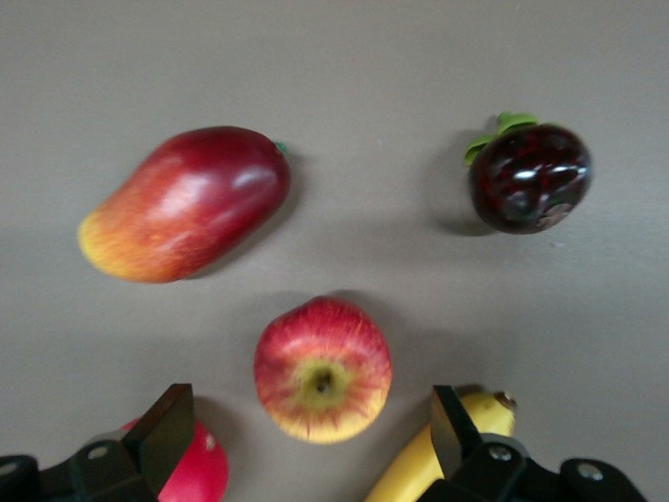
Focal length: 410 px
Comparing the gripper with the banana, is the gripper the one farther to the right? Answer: No
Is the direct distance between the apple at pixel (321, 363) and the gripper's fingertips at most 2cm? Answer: No
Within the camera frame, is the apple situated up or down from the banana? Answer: Up
